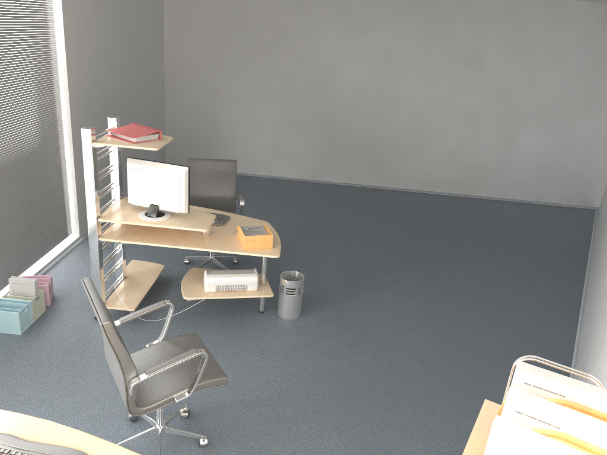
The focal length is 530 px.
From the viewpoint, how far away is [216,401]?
3503mm

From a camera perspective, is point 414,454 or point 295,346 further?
point 295,346

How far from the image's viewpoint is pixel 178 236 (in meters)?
4.16

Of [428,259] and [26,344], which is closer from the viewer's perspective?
[26,344]

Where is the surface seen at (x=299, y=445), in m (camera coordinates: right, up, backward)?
(-0.02, -1.33, -3.20)

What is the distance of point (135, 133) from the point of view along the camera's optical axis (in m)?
3.89

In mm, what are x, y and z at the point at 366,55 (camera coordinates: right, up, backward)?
(923, 2542, -7761)

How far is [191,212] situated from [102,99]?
8.14 ft

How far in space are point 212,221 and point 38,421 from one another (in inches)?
82.7

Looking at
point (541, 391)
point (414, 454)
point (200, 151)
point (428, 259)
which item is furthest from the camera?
point (200, 151)

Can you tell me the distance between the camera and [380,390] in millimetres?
3758

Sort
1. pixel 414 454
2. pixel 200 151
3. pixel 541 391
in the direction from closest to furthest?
pixel 541 391, pixel 414 454, pixel 200 151

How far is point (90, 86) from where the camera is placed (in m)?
5.56

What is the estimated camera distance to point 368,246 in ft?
20.3

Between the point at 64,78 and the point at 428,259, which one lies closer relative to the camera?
the point at 64,78

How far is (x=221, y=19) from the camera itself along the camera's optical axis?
7.68 metres

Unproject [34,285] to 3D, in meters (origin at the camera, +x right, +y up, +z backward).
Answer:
(-2.13, -0.46, -4.17)

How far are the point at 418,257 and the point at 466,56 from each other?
3.47 m

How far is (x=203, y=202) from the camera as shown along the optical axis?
5252mm

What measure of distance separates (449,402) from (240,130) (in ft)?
18.7

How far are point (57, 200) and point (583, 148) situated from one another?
7393mm

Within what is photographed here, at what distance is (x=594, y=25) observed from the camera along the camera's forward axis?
7456mm

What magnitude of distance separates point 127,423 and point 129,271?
183 cm
